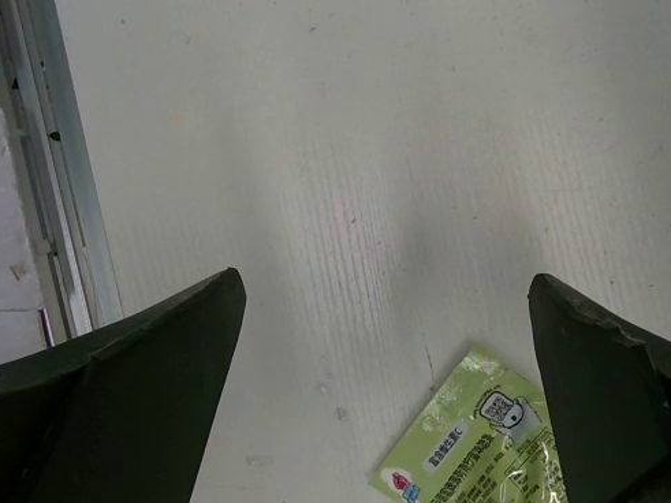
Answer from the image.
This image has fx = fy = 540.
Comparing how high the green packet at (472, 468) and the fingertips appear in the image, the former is lower.
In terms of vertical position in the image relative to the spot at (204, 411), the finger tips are further up.
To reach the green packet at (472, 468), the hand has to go right.
